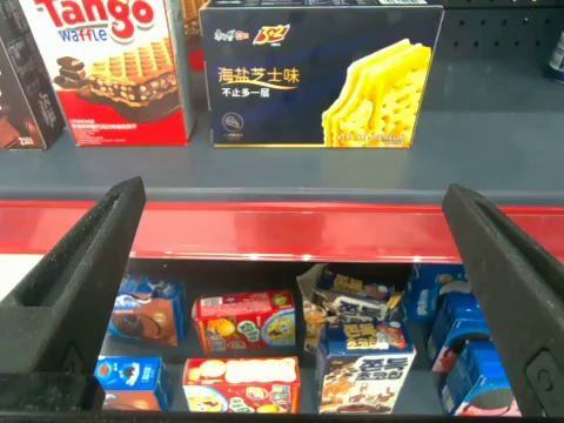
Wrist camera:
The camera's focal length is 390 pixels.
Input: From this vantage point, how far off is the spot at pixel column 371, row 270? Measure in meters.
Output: 0.520 meters
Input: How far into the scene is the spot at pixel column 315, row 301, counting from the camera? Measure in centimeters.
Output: 49.7 centimeters
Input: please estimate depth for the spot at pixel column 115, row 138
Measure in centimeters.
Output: 30.0 centimeters
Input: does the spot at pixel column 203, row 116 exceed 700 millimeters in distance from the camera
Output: no
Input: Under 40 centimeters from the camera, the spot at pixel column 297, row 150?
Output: yes
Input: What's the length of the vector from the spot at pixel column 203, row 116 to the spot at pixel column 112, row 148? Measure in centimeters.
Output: 8.2 centimeters
